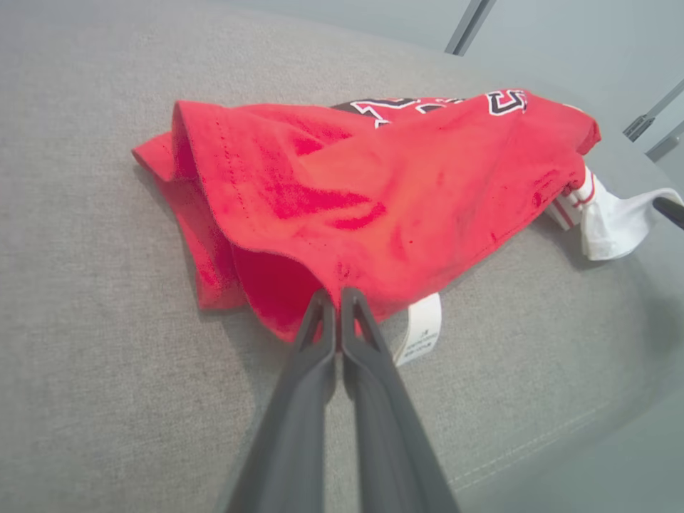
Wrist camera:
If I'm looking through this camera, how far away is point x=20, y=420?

Looks like 0.121 metres.

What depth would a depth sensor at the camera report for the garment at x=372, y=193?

The camera is 0.164 metres from the garment at x=372, y=193.

